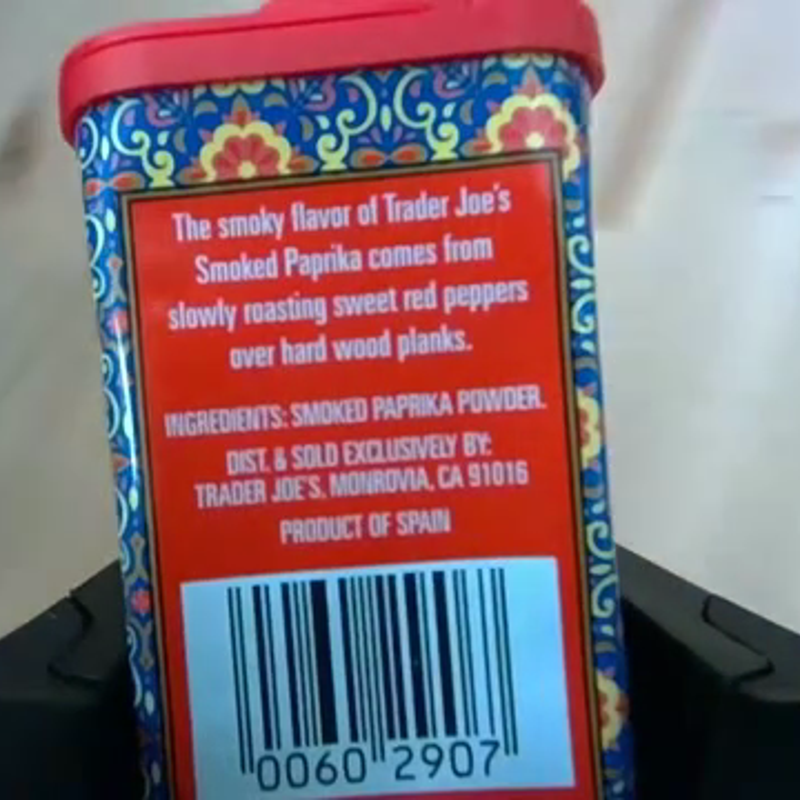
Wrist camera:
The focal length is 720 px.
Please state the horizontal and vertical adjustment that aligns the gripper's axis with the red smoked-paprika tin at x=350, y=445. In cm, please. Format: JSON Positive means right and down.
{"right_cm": -0.6, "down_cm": -3.2}
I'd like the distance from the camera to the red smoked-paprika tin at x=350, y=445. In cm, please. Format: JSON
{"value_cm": 6.0}
